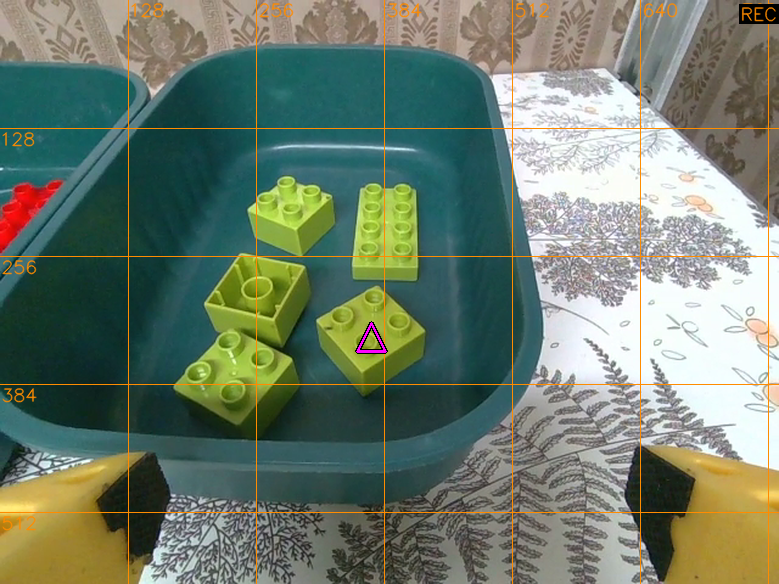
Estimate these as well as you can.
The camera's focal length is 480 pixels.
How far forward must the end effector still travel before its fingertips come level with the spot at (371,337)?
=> Approximately 8.8 centimeters.
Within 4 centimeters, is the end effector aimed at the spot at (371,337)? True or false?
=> true
